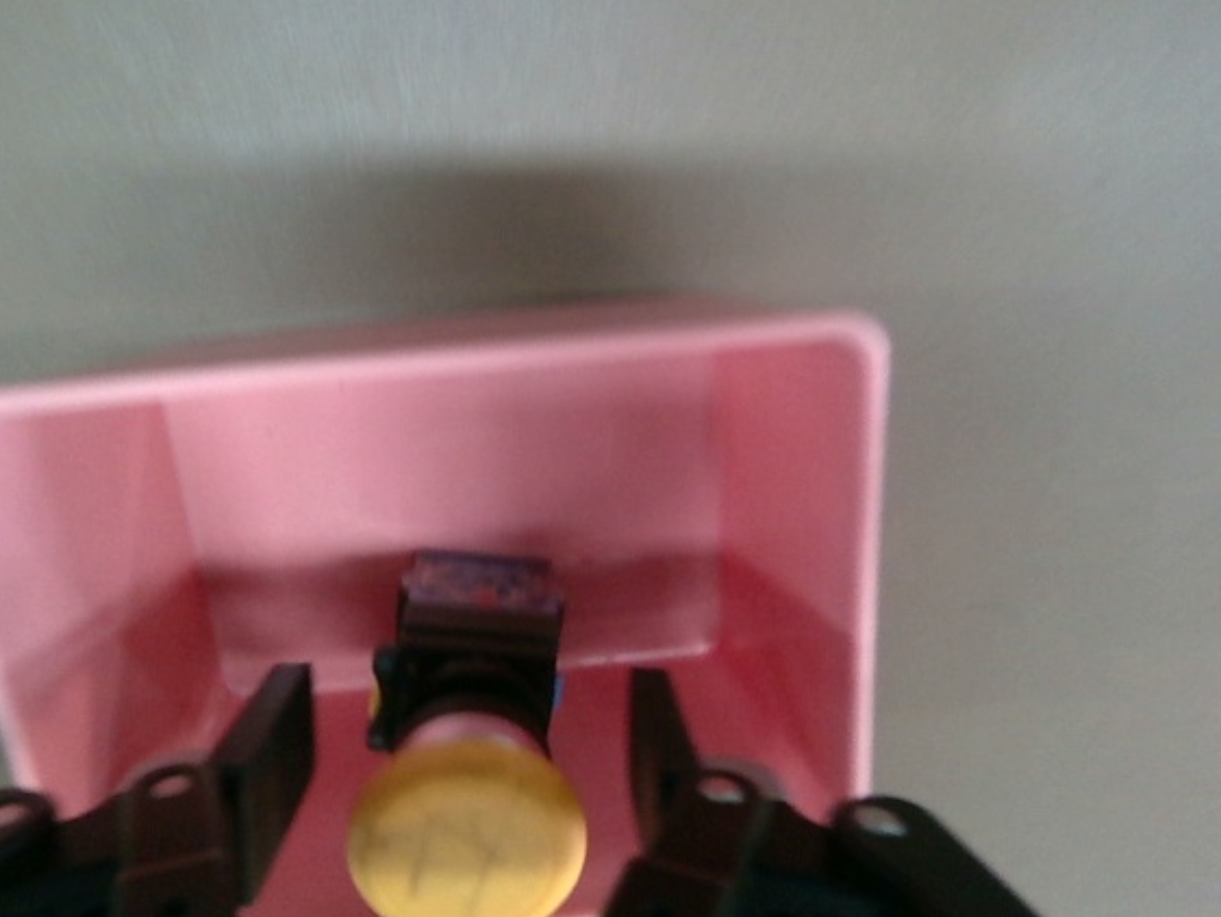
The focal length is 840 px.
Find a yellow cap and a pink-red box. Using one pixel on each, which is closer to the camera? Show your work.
Yellow cap: pixel (470, 835), depth ≈ 13.2 cm
Pink-red box: pixel (174, 526), depth ≈ 19.2 cm
Comparison: 13.2 < 19.2
Answer: yellow cap
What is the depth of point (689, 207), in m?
0.186
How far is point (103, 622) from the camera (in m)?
0.159
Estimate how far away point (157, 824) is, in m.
0.105
